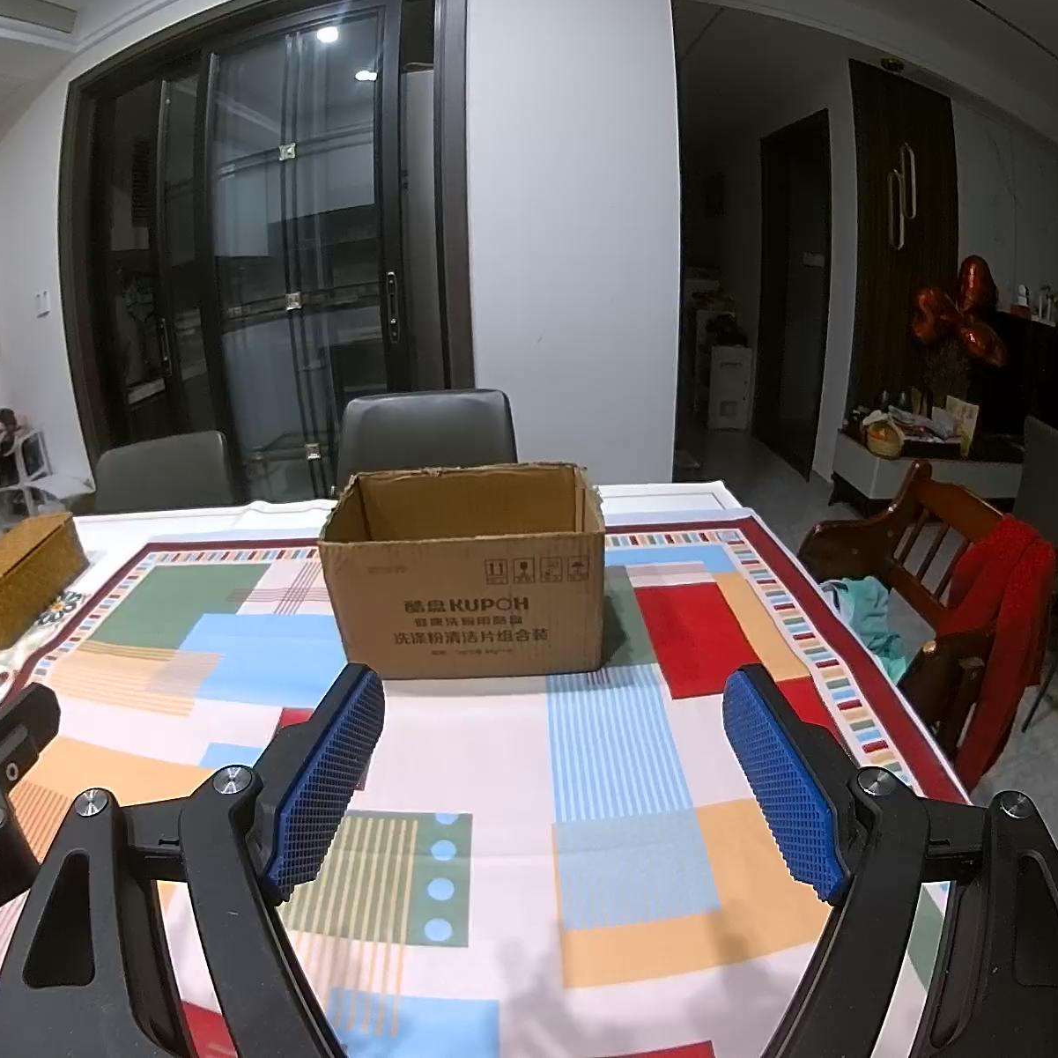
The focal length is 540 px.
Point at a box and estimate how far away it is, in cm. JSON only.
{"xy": [469, 583], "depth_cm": 42.3}
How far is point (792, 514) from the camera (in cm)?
241.1
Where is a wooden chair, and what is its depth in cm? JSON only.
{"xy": [943, 583], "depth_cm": 69.2}
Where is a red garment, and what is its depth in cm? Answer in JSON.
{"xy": [1004, 618], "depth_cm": 51.1}
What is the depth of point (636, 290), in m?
1.413
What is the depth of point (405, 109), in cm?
124.5
